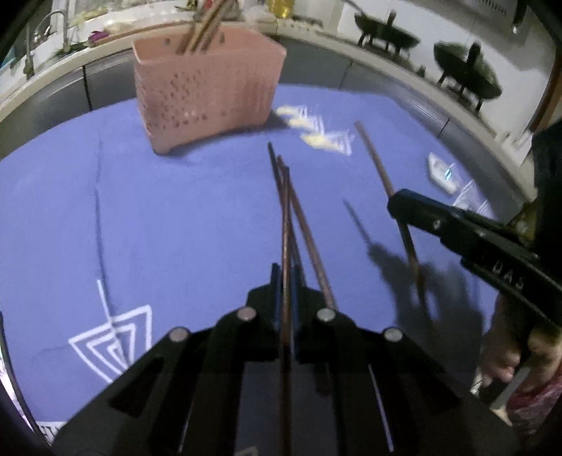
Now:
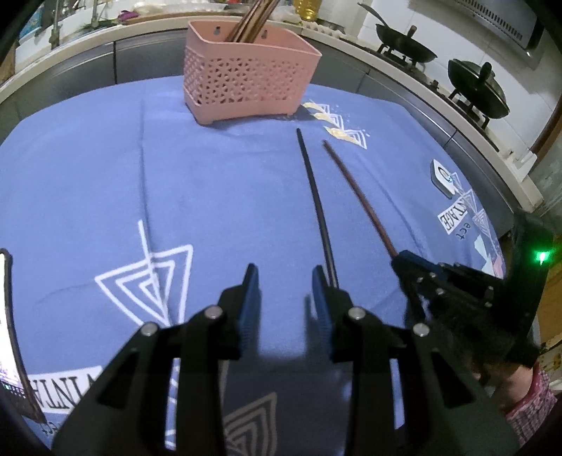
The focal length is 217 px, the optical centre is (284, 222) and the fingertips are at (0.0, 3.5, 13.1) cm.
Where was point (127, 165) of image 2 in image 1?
[84, 214]
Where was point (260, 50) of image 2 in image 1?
[215, 59]
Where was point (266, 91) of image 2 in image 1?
[227, 104]
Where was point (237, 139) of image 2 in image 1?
[198, 167]
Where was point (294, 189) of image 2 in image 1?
[263, 221]
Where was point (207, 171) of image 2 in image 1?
[163, 211]
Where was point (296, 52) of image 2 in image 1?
[259, 53]
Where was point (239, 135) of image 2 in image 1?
[200, 162]
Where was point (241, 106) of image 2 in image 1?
[201, 125]
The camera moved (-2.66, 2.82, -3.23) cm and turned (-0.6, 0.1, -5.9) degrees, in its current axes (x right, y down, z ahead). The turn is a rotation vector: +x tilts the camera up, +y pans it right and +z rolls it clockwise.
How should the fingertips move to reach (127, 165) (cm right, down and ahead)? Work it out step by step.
Same point in image 1: (84, 214)
Lens distortion: too large to triangulate
Depth by eye: about 16.6 cm
Right of the camera: about -15.4 cm
Down from the camera: about -5.6 cm
From the fingertips = (right, down, depth) - fingertips = (-15.4, -5.6, 16.6) - (0.0, 3.5, 13.1) = (-15.4, -9.1, 3.5) cm
Between the fingers? no
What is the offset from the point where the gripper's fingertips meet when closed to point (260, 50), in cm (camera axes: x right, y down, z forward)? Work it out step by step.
Same point in image 1: (215, 59)
Lens distortion: too large to triangulate
Depth by eye: about 17.7 cm
Right of the camera: about -2.6 cm
Down from the camera: about -18.3 cm
From the fingertips = (right, down, depth) - fingertips = (-2.6, -18.3, 17.7) - (0.0, 3.5, 13.1) = (-2.6, -21.8, 4.6) cm
Between the fingers? no
